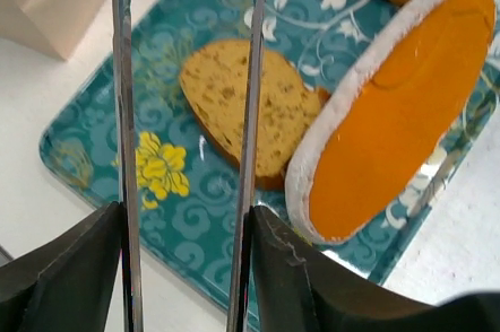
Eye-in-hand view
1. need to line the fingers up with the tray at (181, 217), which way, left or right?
Left, I think.
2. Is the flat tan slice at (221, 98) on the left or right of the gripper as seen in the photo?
My answer: right.
